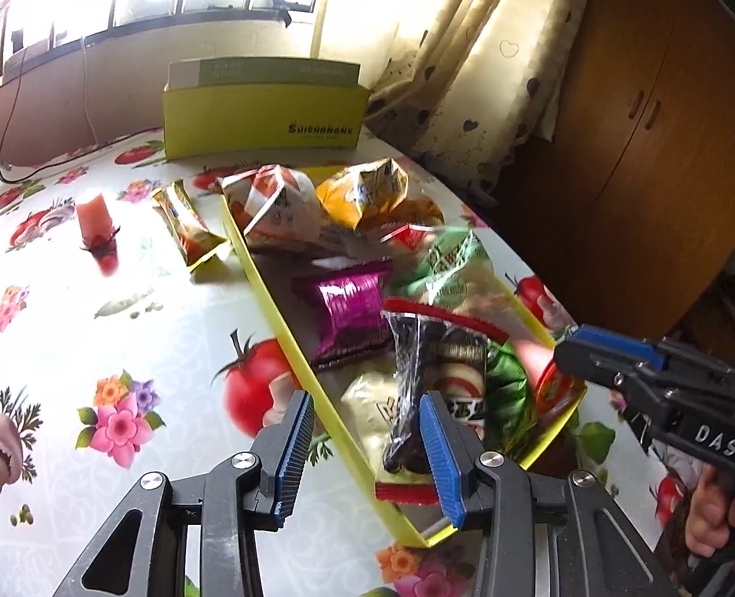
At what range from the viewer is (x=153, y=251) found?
0.681 feet

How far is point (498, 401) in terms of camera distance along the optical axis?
14.6 centimetres

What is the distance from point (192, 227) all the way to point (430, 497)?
8.84 inches

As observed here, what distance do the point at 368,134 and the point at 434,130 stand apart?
381mm

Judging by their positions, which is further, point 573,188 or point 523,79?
point 573,188

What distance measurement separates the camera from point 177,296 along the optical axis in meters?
0.19

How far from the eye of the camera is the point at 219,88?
0.28 metres

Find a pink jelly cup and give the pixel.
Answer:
[96,226]

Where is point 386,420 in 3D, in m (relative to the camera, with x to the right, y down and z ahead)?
(0.009, 0.057, 0.140)

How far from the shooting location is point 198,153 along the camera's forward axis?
33.5 centimetres

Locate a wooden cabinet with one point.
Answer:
(650,129)

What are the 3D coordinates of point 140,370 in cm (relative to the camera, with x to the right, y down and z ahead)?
(-12.9, 3.9, 14.4)

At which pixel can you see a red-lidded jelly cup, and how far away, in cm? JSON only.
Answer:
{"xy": [547, 376], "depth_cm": 15.7}

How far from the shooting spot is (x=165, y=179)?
28.4cm

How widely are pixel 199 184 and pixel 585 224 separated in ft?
2.99

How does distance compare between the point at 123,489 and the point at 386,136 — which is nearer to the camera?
the point at 123,489

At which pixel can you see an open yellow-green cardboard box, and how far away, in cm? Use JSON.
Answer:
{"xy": [263, 123], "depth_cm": 34.8}

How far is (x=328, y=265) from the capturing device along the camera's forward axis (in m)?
0.23

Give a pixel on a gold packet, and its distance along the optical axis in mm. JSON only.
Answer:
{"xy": [186, 226], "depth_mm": 204}

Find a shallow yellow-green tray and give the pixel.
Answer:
[263,278]

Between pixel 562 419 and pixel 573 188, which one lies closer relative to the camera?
pixel 562 419

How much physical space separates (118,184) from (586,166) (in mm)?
1021

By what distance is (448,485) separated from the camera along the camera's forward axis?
7.2 centimetres
